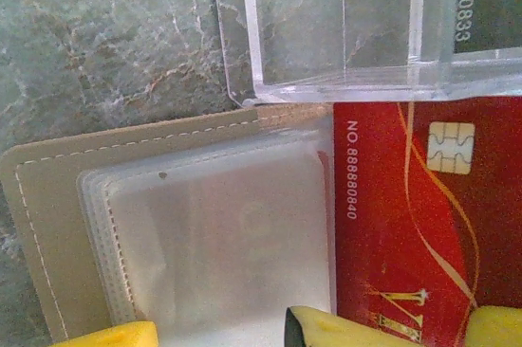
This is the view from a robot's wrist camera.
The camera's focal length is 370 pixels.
<question>If the red credit card located at column 408, row 234 started tipping sideways toward the dark card located at column 490, row 3, which side of the red credit card located at column 408, row 234, right or left as the camera sees it, would need a brace?</question>
<answer>right</answer>
<question>In image coordinates where x increases rightward, what sign, negative or positive, does the horizontal displacement from the red credit card located at column 408, row 234 to the dark card located at column 490, row 3 have?</question>
<answer>positive</answer>
<question>Should the camera pan left to bring the card holder located at column 44, row 246 to the centre of the shot?</question>
<answer>yes</answer>
<question>If you cut the picture in two and binned the half with the part of the card holder located at column 44, row 246, which half, left or right, did you bin?</question>
<answer>left</answer>
<question>If a level laser beam moves upward across the image from its bottom, which of the dark card located at column 490, row 3 or the red credit card located at column 408, row 234 does it cross first?</question>
<answer>the red credit card</answer>
